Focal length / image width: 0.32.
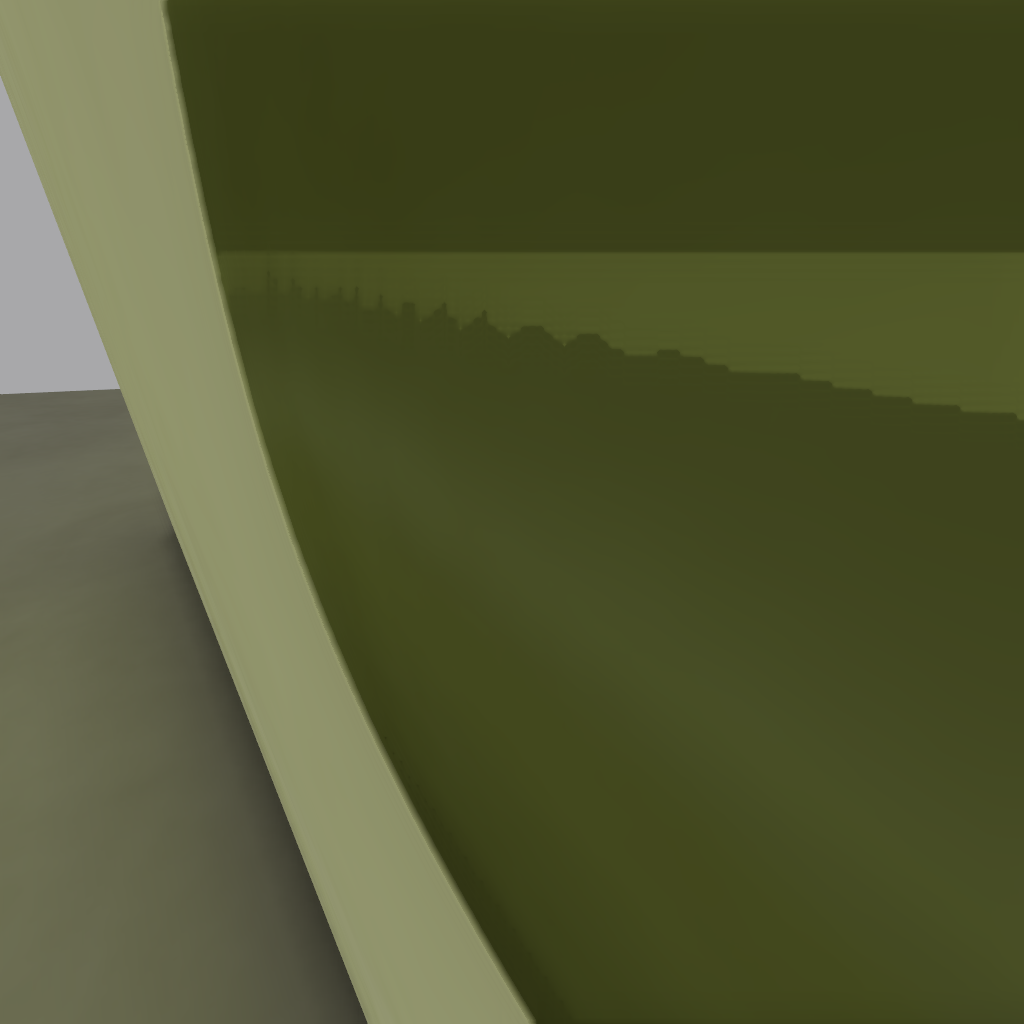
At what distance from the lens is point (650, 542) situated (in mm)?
117

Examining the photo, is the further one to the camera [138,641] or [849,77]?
[138,641]

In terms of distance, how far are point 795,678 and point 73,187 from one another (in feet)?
0.577

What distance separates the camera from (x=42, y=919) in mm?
429

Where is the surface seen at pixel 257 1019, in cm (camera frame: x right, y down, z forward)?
(-26.0, 51.9, 38.7)

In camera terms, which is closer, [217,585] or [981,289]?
[981,289]

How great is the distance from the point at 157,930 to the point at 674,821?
0.656m

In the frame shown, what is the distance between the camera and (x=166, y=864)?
0.479m

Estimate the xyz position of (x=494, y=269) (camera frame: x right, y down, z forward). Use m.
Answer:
(-0.006, -0.084, 0.131)

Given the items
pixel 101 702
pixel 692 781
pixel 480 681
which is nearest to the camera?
pixel 692 781

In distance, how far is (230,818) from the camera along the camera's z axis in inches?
20.70

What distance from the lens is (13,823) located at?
49.7cm

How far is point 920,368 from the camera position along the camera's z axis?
6.8 centimetres

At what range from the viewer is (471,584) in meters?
0.199

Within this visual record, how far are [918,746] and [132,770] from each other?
2.877 feet

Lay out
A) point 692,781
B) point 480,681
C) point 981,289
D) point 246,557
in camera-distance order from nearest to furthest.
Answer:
point 246,557 < point 981,289 < point 692,781 < point 480,681

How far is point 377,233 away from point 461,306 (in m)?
0.068

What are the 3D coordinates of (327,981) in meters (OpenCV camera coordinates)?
(-0.201, 0.512, 0.412)

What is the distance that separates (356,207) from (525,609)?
0.673 ft

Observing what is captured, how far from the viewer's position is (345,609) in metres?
0.388

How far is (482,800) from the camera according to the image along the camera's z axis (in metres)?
0.269

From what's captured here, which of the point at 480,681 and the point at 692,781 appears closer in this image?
the point at 692,781

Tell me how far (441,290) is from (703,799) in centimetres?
21.2
